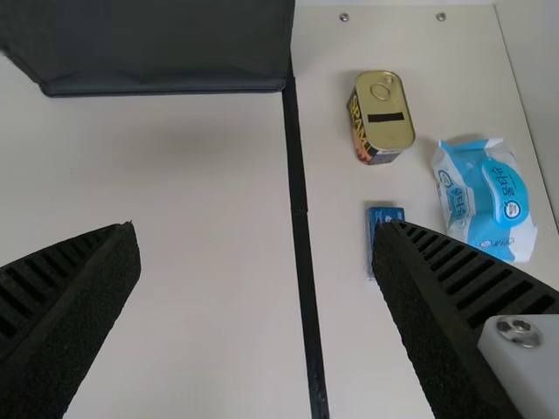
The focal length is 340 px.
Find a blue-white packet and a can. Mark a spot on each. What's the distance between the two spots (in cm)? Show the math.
Blue-white packet: pixel (482, 188), depth: about 35.1 cm
Can: pixel (383, 133), depth: about 37.5 cm
Gap across the image: about 11.4 cm
Depth gap = 37.5 - 35.1 = 2.4 cm
Straight-line distance = sqrt(gap across the image^2 + depth gap^2) = sqrt(11.4^2 + 2.4^2) = 11.6 cm
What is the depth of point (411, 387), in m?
0.352
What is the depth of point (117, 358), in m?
0.341
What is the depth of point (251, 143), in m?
0.414
